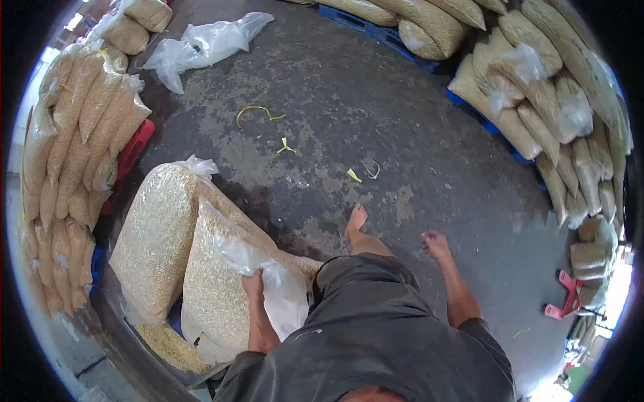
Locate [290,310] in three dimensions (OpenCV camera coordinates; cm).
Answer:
(-11.8, 38.7, 65.8)

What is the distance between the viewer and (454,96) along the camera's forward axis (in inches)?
52.50

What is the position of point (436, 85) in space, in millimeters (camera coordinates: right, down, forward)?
(933, -960, 1325)

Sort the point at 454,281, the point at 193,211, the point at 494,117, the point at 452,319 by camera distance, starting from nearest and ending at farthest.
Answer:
the point at 452,319 < the point at 454,281 < the point at 193,211 < the point at 494,117

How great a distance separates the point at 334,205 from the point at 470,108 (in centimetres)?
147.7

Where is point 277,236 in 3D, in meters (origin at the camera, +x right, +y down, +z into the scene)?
(-0.308, 0.231, 1.337)

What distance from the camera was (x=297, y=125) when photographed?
134.2cm

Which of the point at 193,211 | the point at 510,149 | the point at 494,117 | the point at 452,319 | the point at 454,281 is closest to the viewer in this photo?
the point at 452,319

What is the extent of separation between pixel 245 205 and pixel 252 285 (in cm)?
85.6

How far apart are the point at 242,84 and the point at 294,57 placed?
470 mm

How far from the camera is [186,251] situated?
83.3 cm

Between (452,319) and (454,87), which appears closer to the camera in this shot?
(452,319)

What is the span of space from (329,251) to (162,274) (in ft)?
3.374

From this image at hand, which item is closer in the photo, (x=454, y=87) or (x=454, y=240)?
(x=454, y=87)

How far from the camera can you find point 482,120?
4.384ft

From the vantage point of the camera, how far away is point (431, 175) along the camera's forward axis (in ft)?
4.366

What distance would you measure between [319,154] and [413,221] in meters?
0.777

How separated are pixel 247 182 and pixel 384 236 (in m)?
0.991

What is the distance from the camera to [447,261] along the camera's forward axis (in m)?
0.483

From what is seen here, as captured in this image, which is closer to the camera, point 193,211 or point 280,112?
point 193,211

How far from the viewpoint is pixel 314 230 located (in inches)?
52.22

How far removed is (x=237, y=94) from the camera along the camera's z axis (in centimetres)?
135.9

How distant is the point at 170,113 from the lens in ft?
4.483
